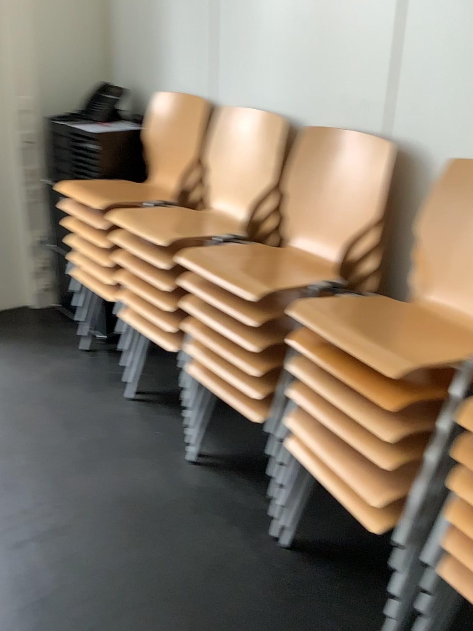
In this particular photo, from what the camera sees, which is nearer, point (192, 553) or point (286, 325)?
point (286, 325)

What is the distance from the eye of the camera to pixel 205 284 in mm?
2100

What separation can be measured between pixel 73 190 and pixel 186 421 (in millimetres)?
1075

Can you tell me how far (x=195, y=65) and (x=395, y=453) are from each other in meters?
1.94

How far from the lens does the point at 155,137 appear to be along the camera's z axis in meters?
2.94

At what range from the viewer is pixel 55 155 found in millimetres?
3344

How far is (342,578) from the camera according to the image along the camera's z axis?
205 centimetres

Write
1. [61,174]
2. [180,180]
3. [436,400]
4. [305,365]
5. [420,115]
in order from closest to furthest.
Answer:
[436,400] → [305,365] → [420,115] → [180,180] → [61,174]

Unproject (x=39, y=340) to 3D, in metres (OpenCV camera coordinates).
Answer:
(-0.99, 0.13, 3.39)

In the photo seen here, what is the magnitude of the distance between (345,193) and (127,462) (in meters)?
1.27

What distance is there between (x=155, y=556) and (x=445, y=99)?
5.29ft

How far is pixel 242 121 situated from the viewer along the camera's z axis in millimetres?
2510

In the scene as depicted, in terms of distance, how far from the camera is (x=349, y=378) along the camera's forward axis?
5.41 ft

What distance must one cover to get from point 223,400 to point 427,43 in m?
1.24

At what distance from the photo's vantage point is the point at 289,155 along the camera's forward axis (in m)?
2.37

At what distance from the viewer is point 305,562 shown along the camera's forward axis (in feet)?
6.86

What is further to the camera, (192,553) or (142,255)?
(142,255)

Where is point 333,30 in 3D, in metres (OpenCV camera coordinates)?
(0.32, -0.95, 2.18)

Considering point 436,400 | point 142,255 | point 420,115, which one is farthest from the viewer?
point 142,255

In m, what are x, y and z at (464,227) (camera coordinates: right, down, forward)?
(0.63, -0.24, 1.82)

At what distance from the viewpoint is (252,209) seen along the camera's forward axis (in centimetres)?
248

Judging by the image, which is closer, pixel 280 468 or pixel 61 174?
pixel 280 468

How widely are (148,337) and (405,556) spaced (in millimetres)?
1261
